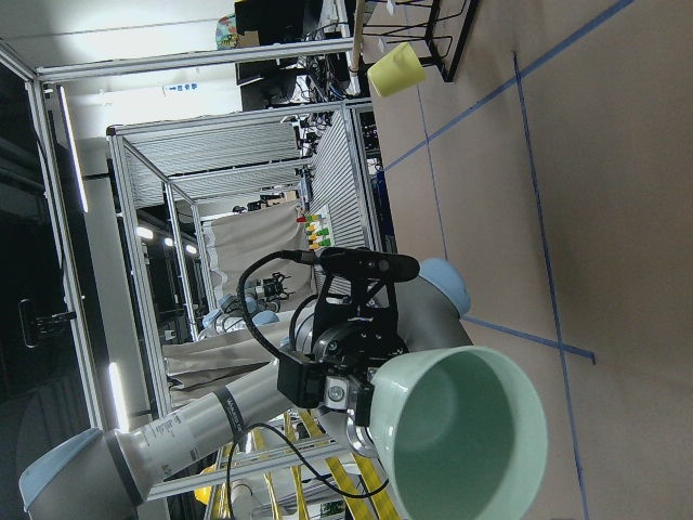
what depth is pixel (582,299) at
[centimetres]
67.5
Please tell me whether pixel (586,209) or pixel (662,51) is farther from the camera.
pixel (586,209)
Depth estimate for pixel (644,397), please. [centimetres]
58.8
